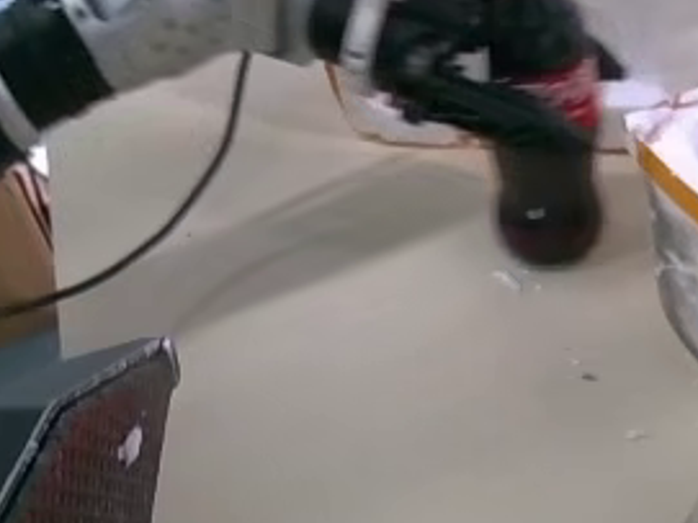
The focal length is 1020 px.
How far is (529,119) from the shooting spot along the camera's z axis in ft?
1.453

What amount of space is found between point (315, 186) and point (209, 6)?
0.545 ft

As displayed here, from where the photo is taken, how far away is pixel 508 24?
1.419 ft

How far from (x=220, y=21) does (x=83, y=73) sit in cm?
6.3

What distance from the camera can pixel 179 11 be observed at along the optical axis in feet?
1.441

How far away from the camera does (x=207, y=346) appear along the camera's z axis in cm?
49.8

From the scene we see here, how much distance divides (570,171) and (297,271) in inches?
5.95

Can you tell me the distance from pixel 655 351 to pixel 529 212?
0.294 feet

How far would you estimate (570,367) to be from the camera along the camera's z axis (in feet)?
1.463

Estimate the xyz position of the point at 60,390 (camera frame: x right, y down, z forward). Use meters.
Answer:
(-0.022, 0.010, 0.079)

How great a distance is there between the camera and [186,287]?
0.537 meters

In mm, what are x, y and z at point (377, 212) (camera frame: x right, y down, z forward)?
(16, -27, 561)

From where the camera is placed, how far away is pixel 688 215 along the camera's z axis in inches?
15.04

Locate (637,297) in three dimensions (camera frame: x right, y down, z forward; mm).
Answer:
(136, 17, 475)

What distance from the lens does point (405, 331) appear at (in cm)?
48.3

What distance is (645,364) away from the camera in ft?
1.442
